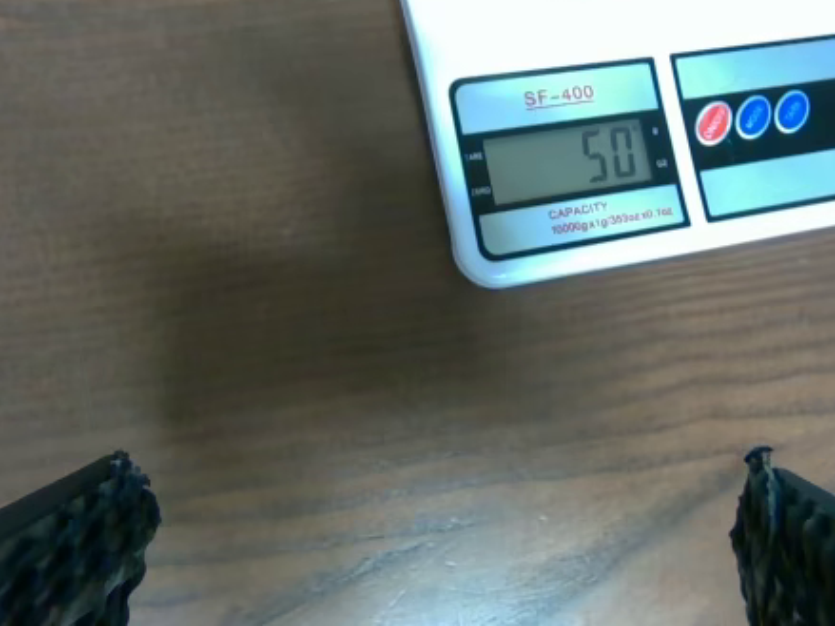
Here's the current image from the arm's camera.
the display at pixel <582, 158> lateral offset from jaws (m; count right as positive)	0.04
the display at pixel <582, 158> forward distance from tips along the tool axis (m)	0.12
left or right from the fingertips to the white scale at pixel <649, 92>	right
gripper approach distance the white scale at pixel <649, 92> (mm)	131
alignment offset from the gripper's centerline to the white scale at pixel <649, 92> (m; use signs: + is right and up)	(0.06, 0.04)
